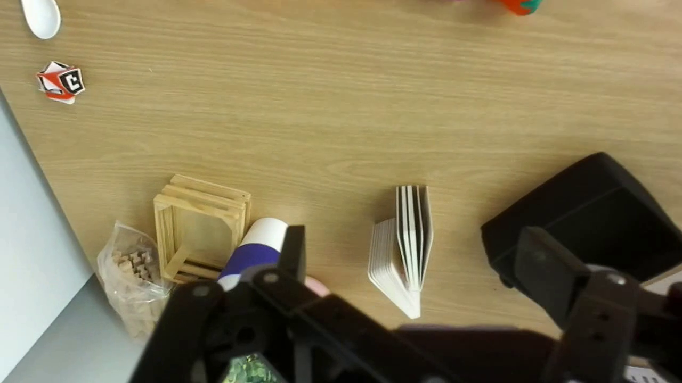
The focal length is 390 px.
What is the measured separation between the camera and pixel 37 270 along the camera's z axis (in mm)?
633

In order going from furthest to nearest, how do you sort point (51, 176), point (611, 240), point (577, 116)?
1. point (51, 176)
2. point (611, 240)
3. point (577, 116)

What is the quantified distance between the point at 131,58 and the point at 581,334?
0.508 m

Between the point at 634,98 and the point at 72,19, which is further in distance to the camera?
the point at 72,19

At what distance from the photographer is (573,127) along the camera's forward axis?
0.428 m

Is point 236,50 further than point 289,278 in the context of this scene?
Yes

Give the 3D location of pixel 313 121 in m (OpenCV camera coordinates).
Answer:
(-0.034, -0.088, 0.469)

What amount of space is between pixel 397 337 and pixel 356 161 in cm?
41.6

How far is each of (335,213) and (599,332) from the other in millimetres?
467

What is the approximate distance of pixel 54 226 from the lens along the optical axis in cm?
64.4

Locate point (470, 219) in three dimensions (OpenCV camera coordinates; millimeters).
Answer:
(171, 34, 520)

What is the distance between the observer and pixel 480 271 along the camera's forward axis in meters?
0.571

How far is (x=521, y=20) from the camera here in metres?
0.373

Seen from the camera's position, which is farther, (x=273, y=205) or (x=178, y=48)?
(x=273, y=205)

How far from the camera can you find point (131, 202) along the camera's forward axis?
59.0 cm

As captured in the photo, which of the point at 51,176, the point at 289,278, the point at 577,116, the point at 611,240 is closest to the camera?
the point at 289,278

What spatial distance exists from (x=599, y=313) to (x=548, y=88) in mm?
377

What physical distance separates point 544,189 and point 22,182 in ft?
2.342

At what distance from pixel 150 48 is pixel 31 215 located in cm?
36.1

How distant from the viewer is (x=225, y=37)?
0.424 meters

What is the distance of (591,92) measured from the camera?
1.322 feet

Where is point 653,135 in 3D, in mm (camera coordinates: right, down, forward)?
(334, -62, 420)

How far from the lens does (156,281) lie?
56.5cm
